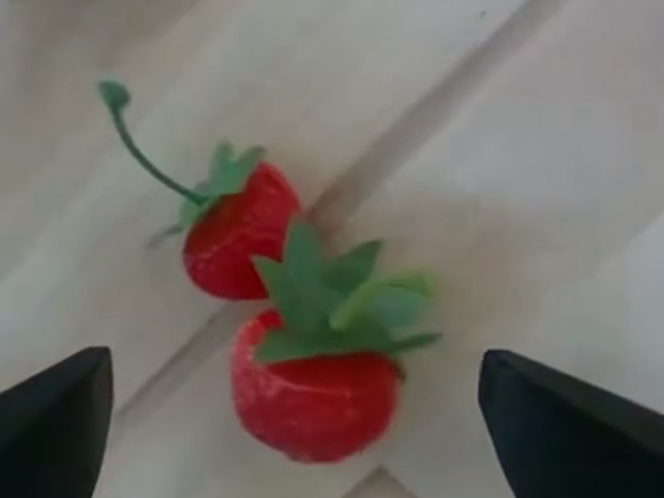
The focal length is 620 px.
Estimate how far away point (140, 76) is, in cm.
12.4
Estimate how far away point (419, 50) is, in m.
0.120
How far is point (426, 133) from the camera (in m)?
0.123
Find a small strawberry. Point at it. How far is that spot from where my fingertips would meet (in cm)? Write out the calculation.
Where the fingertips would meet: at (300, 375), depth ≈ 11.0 cm
Small strawberry: at (316, 372), depth ≈ 10.6 cm
Forward = object depth - fingertip depth = 10.6 - 11.0 = -0.4 cm
Right of the fingertips ≈ 0.3 cm
Down from the fingertips ≈ -0.1 cm
Distance = √(forward² + right² + down²) = √((-0.4)² + 0.3² + (-0.1)²) = 0.5 cm
